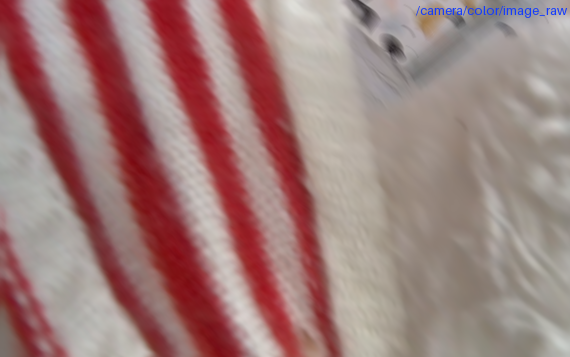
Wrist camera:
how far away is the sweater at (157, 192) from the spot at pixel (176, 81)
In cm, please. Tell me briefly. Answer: approx 2.0 cm
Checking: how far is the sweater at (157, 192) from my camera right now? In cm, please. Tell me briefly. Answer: It's 8.3 cm away.
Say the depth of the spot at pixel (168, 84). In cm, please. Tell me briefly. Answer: I'd estimate 8.9 cm.
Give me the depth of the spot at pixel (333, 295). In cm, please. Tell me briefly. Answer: Close to 8.5 cm.
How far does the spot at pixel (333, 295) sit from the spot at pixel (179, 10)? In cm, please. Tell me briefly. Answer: Roughly 5.9 cm in a straight line.
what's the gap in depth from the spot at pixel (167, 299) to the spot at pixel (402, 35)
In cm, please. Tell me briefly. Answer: The spot at pixel (402, 35) is 68.8 cm farther back.
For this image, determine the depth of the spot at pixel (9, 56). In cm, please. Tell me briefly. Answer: 9.0 cm or so.
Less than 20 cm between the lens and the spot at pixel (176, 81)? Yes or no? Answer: yes
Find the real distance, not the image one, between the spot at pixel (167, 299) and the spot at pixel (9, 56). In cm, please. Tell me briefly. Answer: It's about 4.6 cm.
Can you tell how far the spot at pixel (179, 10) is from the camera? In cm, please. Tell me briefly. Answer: It's 9.7 cm away.
